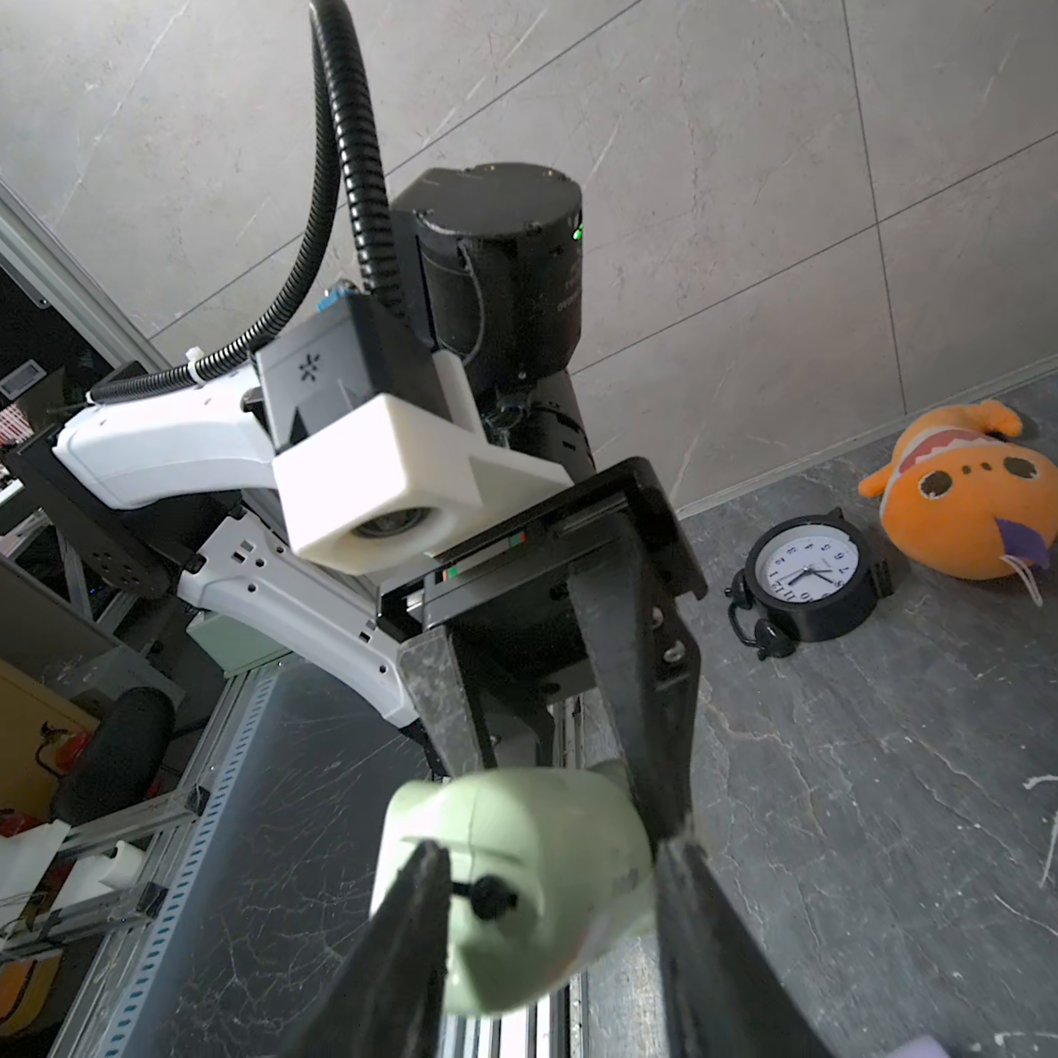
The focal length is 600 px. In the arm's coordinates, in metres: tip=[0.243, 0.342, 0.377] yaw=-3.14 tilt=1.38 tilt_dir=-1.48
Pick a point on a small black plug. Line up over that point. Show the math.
Small black plug: at (492, 901)
Going straight down, the gripper lands at: (571, 873)
Offset right in the picture ≈ -0.011 m
Offset up in the picture ≈ -0.004 m
Picture right, in the arm's axes = (cos(yaw), sin(yaw)) = (cos(-3.14), sin(-3.14)) = (-1.000, -0.002)
Picture up, in the arm's axes = (-sin(yaw), cos(yaw)) = (0.002, -1.000)
Move = offset right × picture right + offset up × picture up = -0.011 × (-1.000, -0.002) + (-0.004) × (0.002, -1.000) = (0.011, 0.004) m
Target = tip + move = (0.243, 0.342) + (0.011, 0.004) = (0.254, 0.346) m
Distance to move = √(0.011² + 0.004²) = 0.012 m
Lined up already (within 0.02 m)? 0.012 < 0.02, so yes
